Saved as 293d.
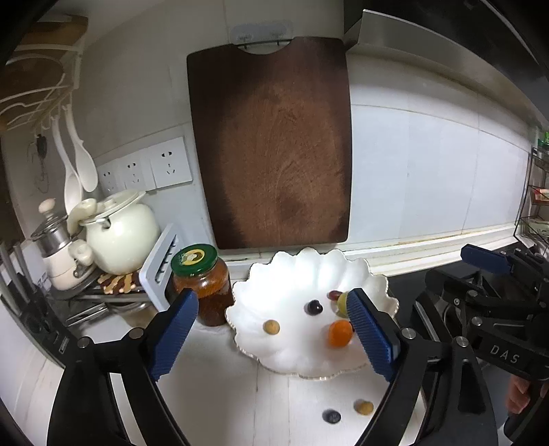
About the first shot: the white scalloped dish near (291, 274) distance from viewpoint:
441 millimeters.
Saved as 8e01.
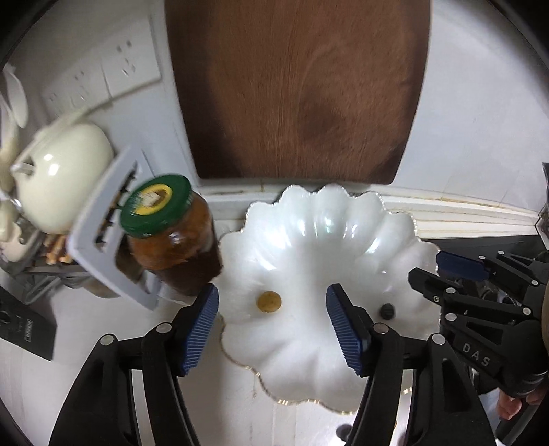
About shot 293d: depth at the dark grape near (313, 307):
362 millimeters.
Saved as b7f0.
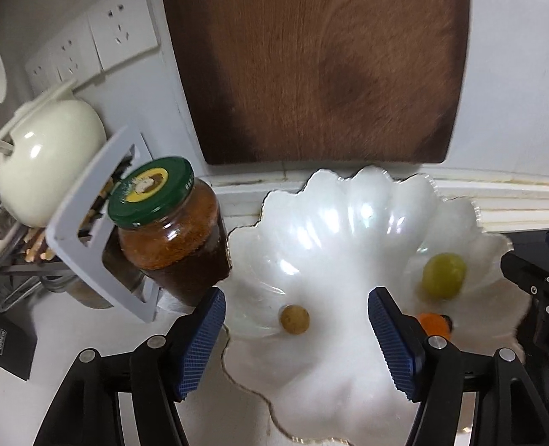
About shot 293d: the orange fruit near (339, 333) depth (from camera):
286 millimeters.
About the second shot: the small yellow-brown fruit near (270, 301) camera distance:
237 millimeters.
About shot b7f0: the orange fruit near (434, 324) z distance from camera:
171 millimeters.
